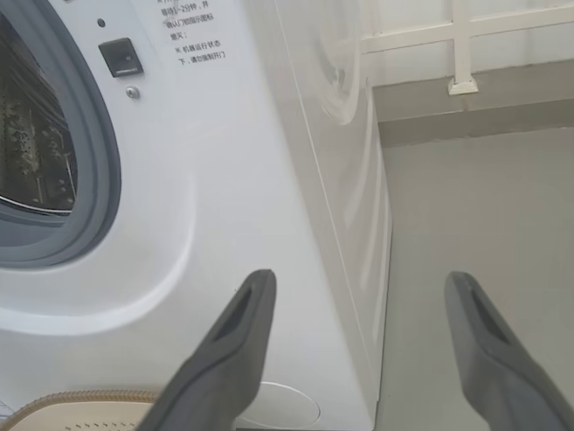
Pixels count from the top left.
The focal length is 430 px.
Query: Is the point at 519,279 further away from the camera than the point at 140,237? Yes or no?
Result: yes
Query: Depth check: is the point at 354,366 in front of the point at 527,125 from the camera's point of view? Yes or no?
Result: yes
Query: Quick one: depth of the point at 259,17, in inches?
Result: roughly 10.3 inches
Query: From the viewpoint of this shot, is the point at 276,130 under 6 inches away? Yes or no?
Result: no
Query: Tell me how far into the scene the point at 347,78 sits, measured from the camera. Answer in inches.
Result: roughly 19.9 inches
